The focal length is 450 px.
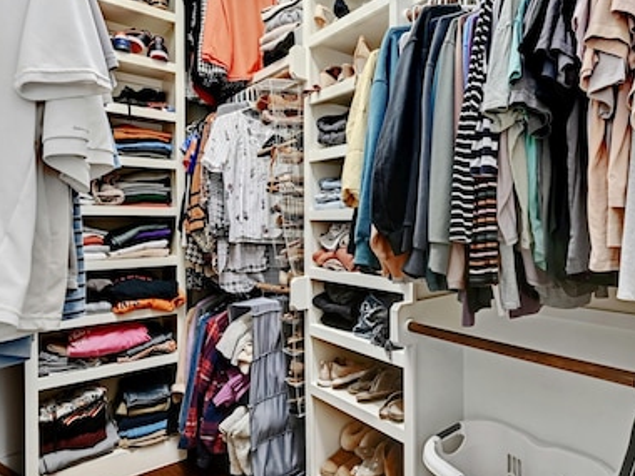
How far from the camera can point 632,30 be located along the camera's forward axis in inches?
23.8

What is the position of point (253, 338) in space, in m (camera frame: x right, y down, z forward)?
(-0.24, 0.41, 1.93)

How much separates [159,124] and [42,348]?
1.11 metres

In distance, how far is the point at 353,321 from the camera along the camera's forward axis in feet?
5.38

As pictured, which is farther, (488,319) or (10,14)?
(488,319)

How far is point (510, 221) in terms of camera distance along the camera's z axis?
0.75 meters

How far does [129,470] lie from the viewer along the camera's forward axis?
2139 mm

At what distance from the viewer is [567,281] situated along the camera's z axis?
0.79m

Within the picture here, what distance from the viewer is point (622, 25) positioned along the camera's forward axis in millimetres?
600

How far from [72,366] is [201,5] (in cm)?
167

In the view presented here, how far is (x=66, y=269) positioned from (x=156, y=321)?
1.51 m

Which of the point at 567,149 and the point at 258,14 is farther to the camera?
the point at 258,14

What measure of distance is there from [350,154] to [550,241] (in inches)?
21.3

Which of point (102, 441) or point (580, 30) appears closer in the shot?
point (580, 30)

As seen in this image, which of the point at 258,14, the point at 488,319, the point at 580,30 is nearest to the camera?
the point at 580,30

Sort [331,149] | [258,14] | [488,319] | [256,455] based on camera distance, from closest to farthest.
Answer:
[488,319]
[331,149]
[256,455]
[258,14]

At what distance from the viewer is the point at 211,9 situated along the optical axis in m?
2.11

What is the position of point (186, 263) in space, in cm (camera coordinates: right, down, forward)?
(-59, 12, 227)

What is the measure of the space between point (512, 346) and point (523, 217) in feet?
1.31

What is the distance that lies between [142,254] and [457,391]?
1509 mm

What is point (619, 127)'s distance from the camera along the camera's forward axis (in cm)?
62

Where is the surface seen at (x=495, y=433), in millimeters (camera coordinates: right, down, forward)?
(547, 595, 1303)

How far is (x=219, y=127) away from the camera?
2022mm
